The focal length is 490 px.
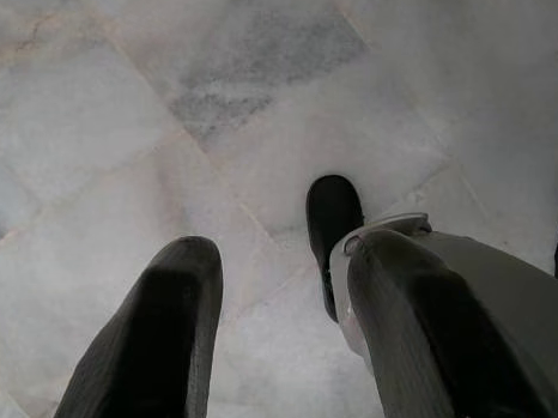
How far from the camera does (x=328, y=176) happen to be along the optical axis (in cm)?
65.8

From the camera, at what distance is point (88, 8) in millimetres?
652

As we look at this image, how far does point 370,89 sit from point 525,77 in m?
0.193

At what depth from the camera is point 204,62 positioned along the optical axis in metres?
0.651

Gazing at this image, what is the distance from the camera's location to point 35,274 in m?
0.690

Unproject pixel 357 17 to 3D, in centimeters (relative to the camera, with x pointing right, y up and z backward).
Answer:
(10.0, 24.6, -63.7)

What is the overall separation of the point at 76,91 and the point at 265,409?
0.521m

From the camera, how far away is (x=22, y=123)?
0.670 metres

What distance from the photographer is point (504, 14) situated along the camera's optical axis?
24.83 inches

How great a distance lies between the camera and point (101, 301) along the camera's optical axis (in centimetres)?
68.9

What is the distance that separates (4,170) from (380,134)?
530 mm

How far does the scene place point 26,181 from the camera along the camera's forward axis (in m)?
0.678

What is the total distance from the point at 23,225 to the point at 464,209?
615 mm

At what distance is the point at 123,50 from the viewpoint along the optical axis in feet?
2.147

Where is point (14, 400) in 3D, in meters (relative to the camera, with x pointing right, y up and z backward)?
(-0.402, -0.292, -0.710)

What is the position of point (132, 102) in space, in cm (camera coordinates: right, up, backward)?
(-20.1, 14.6, -66.1)

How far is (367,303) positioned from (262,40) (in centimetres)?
60.4

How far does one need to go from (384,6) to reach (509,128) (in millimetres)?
224
